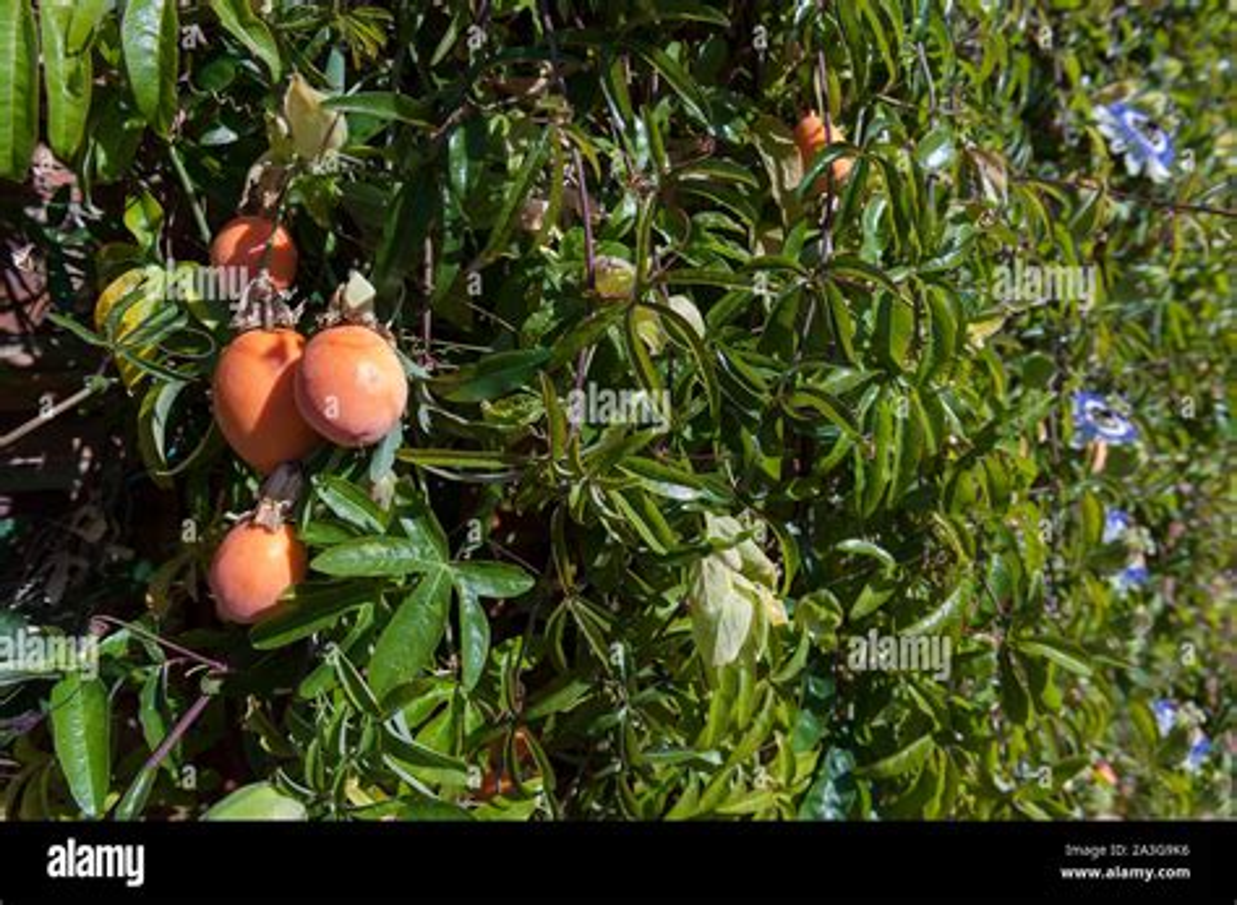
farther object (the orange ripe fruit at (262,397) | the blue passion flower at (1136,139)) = the blue passion flower
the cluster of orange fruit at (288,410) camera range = 0.737 m
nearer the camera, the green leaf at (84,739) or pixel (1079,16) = the green leaf at (84,739)
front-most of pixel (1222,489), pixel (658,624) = pixel (658,624)
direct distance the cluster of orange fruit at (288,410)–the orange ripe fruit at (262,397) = 0.012 m
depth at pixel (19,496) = 0.934 m
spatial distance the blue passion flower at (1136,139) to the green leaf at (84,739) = 0.780 m
